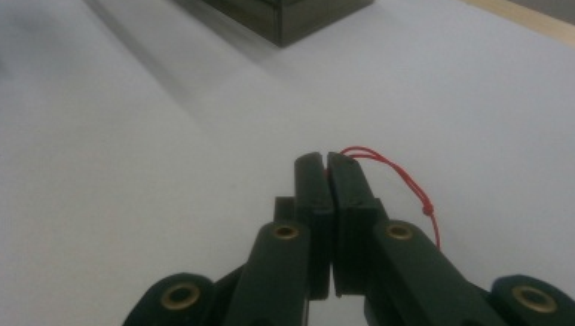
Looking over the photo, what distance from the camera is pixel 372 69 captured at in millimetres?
259

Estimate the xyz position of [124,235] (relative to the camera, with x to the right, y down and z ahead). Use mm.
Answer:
(-85, 38, 171)

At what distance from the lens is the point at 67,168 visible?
7.76 inches

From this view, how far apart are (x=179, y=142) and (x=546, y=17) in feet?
1.38

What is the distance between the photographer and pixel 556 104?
23.2 cm

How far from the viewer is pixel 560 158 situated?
202mm

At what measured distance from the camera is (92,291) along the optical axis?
154 millimetres

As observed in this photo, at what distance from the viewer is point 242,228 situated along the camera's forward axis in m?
0.17

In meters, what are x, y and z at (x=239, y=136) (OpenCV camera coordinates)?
(-0.031, -0.018, 0.214)

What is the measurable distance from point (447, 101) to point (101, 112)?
0.817 ft

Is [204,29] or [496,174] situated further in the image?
[204,29]

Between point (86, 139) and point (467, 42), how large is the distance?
315mm

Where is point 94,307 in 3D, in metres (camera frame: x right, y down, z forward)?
(-0.088, 0.066, 0.150)

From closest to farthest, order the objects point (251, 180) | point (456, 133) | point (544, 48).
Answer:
point (251, 180)
point (456, 133)
point (544, 48)

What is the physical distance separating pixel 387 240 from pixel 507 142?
0.633 ft

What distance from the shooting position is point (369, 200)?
78 mm

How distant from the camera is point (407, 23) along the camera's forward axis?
30.3 centimetres

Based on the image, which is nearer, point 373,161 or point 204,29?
point 373,161

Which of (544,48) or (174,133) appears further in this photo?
(544,48)

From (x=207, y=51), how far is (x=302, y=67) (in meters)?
0.08

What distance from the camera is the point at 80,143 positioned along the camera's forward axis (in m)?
0.21

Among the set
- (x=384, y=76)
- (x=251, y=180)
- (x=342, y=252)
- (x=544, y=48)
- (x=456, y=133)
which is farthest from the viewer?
(x=544, y=48)

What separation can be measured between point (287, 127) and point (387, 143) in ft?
0.22
